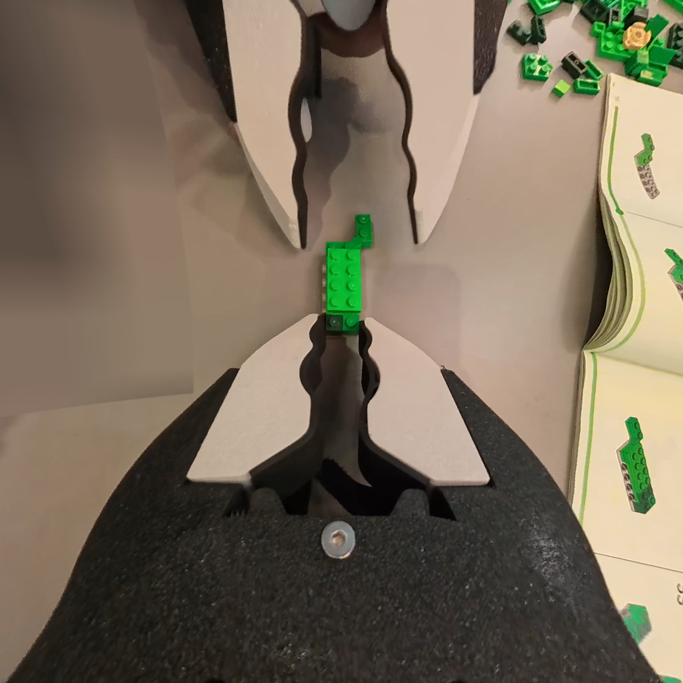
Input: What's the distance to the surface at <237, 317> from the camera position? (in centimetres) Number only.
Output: 15.1
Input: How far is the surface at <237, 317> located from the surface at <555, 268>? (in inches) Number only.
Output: 7.3
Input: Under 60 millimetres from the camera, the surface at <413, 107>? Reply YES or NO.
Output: NO.
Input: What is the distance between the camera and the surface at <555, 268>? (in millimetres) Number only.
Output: 169
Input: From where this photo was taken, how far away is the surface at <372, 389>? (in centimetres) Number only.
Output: 9.2
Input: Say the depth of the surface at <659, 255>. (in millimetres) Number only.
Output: 152
